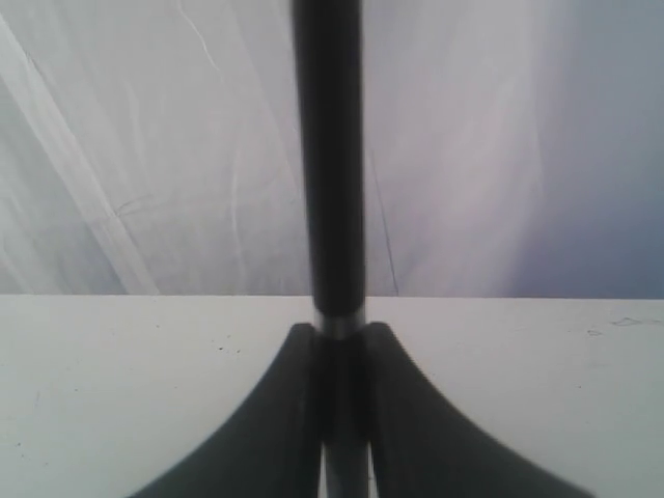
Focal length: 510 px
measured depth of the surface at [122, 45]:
55 centimeters
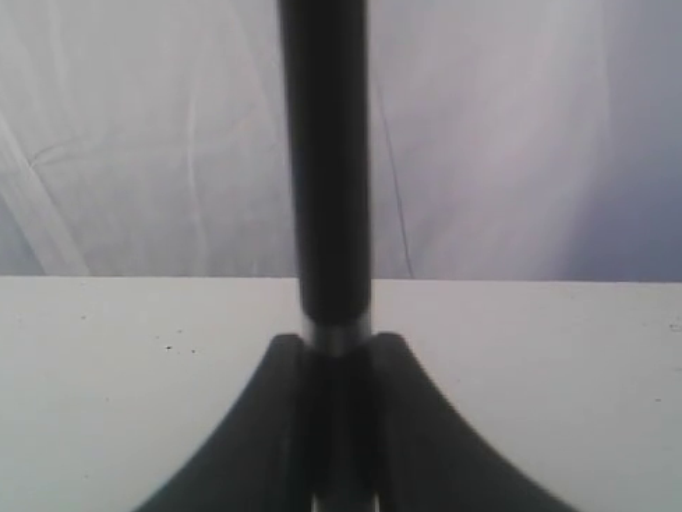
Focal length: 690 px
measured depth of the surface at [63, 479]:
43 centimeters
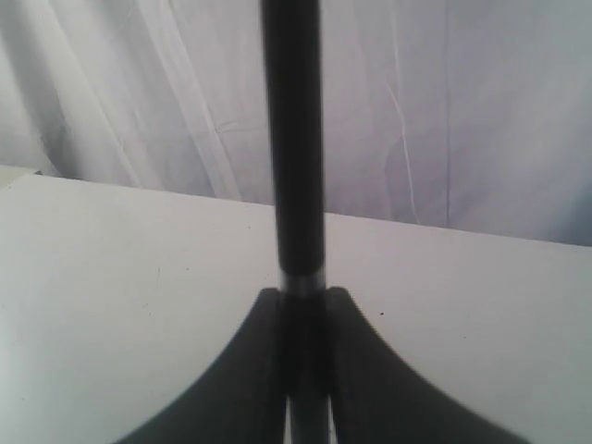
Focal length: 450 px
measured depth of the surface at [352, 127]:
62 centimeters
